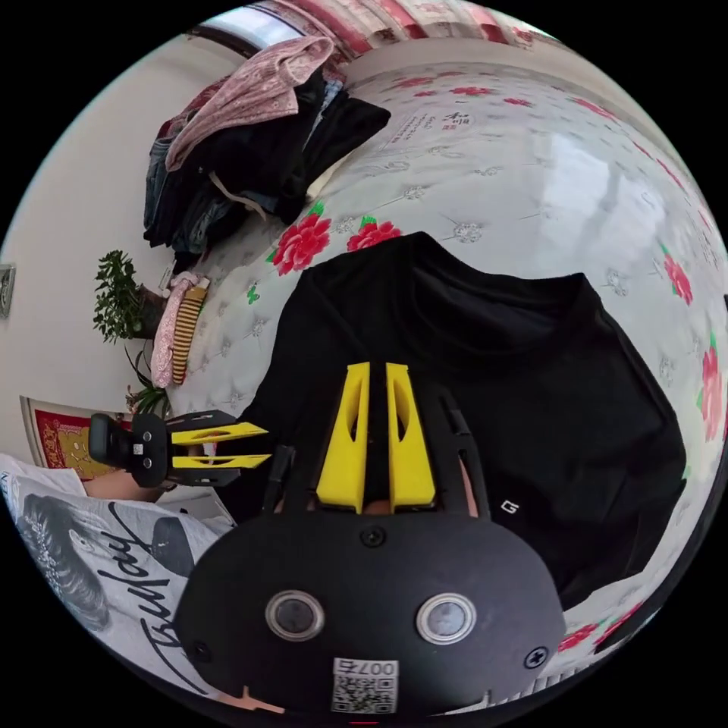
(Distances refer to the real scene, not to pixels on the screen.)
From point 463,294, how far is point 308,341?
0.229 meters

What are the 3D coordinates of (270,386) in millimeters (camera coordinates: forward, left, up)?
(345, 157, -27)

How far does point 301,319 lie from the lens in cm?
33.3

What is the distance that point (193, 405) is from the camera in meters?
0.546

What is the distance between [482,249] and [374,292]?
0.539 feet

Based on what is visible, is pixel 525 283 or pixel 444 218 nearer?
pixel 525 283

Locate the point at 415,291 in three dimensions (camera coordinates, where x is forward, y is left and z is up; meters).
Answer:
(0.257, -0.069, 0.101)

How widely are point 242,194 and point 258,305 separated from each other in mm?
326

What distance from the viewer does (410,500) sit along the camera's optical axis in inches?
2.25

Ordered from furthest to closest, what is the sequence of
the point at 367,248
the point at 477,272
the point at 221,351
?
the point at 221,351
the point at 367,248
the point at 477,272

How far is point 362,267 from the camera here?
0.977 feet

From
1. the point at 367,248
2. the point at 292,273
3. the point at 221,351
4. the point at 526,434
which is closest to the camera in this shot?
the point at 526,434

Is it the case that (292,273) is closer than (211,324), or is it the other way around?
(292,273)

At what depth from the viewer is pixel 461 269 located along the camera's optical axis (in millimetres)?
239

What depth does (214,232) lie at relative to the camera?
58.9 centimetres

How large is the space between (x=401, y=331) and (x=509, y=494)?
0.229 metres

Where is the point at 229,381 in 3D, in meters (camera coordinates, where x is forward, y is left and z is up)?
(0.449, 0.315, -0.027)

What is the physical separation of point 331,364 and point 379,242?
0.638 ft

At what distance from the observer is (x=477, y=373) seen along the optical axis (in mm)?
214

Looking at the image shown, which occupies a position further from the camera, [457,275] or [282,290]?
[282,290]

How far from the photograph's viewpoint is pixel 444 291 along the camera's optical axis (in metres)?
0.239

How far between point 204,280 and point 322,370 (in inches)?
26.72

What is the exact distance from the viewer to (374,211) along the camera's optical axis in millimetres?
331
